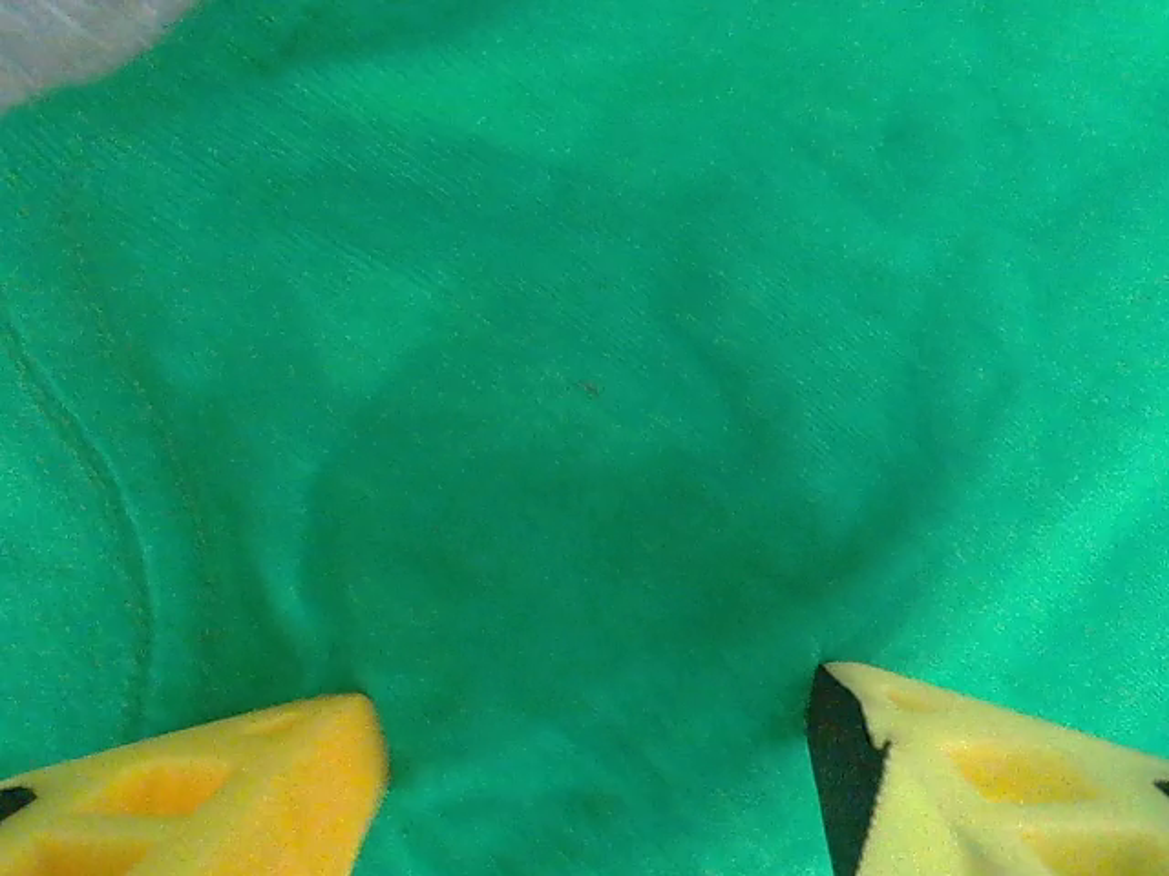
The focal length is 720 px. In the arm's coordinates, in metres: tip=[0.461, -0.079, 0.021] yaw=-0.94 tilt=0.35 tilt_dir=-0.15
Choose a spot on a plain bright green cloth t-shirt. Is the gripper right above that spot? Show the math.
Plain bright green cloth t-shirt: pixel (585, 365)
Going straight down, the gripper lands at: (583, 702)
Error right in the picture ≈ 0.001 m
Error up in the picture ≈ 0.044 m
Picture right, in the arm's axes = (cos(yaw), sin(yaw)) = (cos(-0.94), sin(-0.94)) = (0.590, -0.808)
Picture up, in the arm's axes = (-sin(yaw), cos(yaw)) = (0.808, 0.590)
Move = error right × picture right + error up × picture up = 0.001 × (0.590, -0.808) + 0.044 × (0.808, 0.590) = (0.036, 0.025) m
Target = tip + move = (0.461, -0.079) + (0.036, 0.025) = (0.497, -0.054) m
Distance to move = √(0.036² + 0.025²) = 0.044 m
Lined up (within 0.02 m)? 0.044 ≥ 0.02, so no
